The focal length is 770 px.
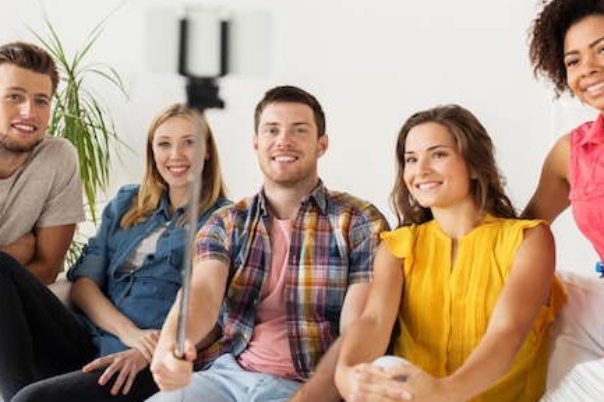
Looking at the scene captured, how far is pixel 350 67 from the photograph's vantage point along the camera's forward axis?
9.77 feet

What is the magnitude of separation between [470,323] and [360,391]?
1.02 feet

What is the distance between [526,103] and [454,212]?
52.0 inches

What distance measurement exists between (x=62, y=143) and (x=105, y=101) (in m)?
1.19

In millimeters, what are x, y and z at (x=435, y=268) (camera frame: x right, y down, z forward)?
(267, 135, 1561)

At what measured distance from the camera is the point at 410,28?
9.47ft

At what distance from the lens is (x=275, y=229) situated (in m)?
1.80

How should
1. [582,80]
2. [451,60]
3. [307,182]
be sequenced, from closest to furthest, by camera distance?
[582,80], [307,182], [451,60]

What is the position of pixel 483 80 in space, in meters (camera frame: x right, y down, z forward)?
(0.65, -0.43, 2.82)

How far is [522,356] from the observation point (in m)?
1.51

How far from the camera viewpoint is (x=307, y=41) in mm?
3012

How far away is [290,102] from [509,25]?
50.6 inches

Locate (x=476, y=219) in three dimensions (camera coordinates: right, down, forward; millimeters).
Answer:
(355, 39, 1599)

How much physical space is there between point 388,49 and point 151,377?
1663 millimetres

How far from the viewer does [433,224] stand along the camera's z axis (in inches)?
64.4

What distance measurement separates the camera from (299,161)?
69.9 inches

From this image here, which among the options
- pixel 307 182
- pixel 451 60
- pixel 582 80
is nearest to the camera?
pixel 582 80

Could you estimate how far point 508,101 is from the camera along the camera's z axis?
2802 mm

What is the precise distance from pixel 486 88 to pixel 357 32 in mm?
524

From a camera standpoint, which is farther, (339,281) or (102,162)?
(102,162)

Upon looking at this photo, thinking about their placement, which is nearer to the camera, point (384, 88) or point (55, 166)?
point (55, 166)

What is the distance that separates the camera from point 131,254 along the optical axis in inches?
81.3

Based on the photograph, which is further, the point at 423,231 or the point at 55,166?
the point at 55,166
